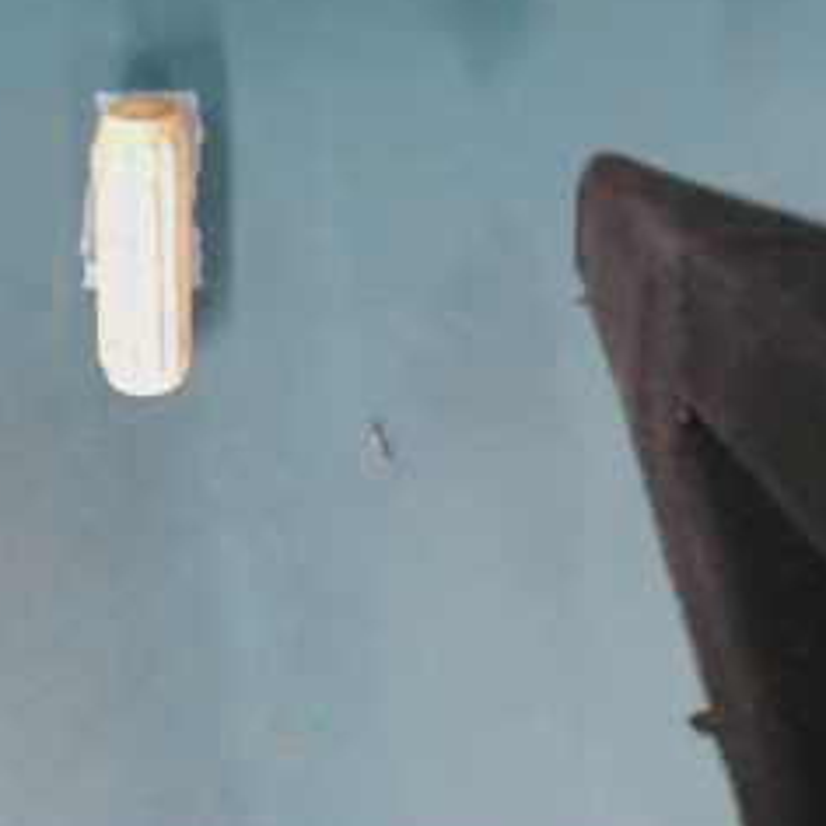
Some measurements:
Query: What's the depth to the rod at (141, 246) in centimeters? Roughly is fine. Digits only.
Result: 18
